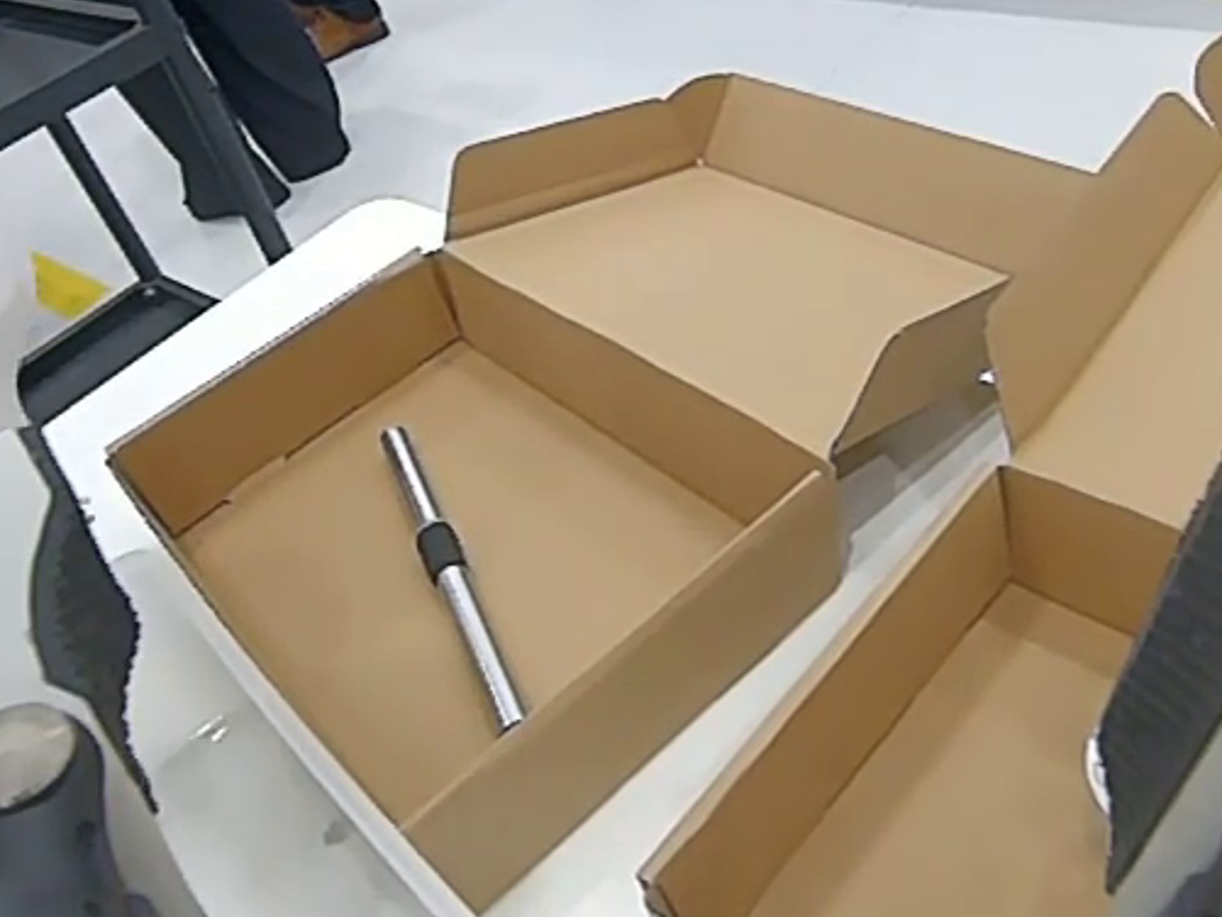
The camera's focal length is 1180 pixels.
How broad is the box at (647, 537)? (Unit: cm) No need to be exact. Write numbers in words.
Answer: twenty-two centimetres
